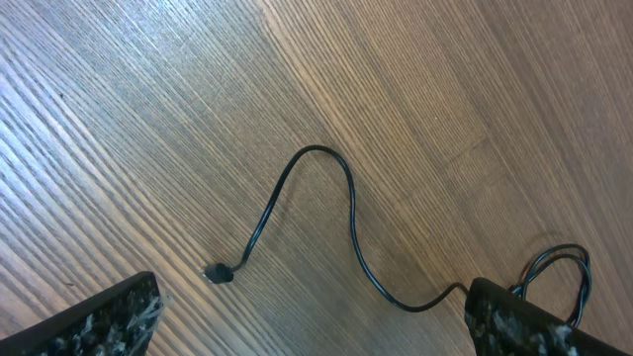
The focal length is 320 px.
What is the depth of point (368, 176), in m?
0.237
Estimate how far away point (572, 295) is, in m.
0.304
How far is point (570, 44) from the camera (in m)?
0.255
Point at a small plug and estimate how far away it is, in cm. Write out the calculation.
Position in the image: (219, 273)
Opposite edges: (204, 273), (232, 273)
Span in the image = 232 − 204 = 28 px
Real span ≈ 2.0 cm
Depth = focal length × real span ÷ span in the image = 320 × 2.0 ÷ 28 = 22.9 cm
